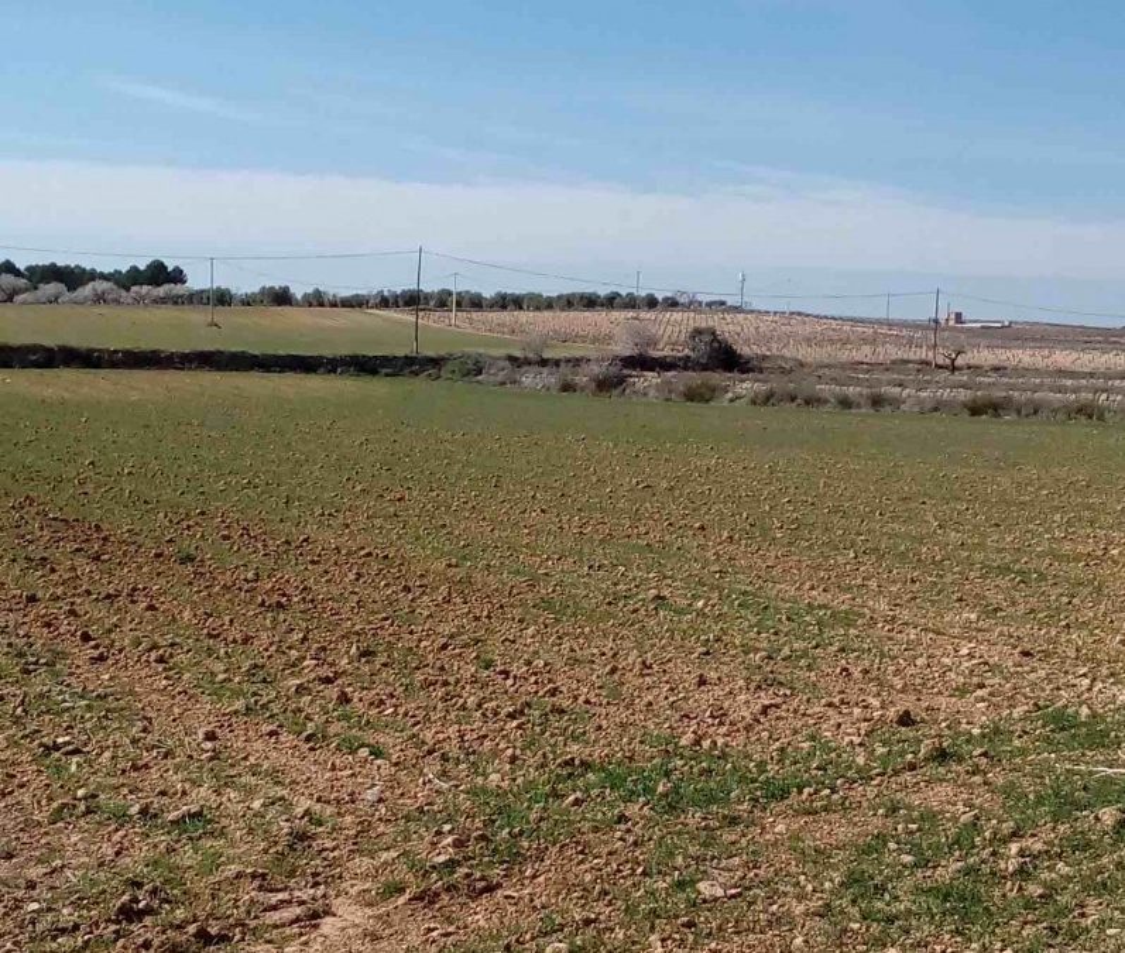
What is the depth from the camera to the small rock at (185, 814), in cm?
750.8
